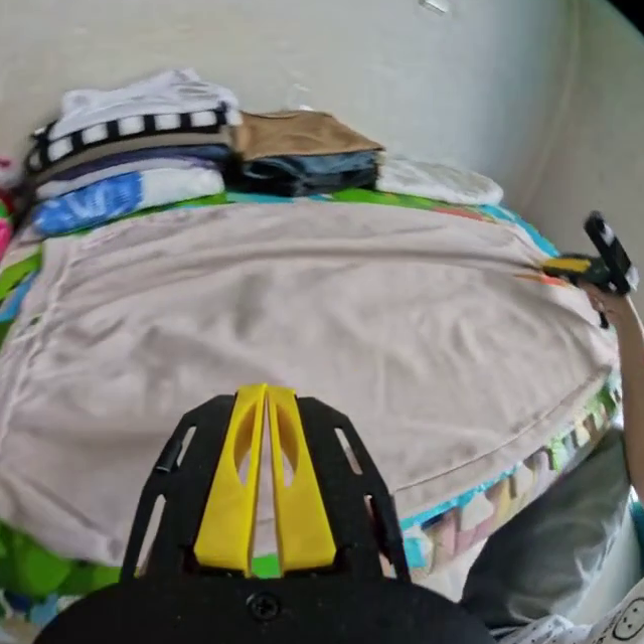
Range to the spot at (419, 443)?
10.3 in.
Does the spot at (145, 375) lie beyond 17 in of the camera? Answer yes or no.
No.
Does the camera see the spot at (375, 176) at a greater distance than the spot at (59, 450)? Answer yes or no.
Yes.
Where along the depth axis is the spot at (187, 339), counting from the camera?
11.4 in.
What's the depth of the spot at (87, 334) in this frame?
11.1 in.
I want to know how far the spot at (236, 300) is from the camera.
13.5 in.
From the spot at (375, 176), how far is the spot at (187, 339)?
28.0 in.
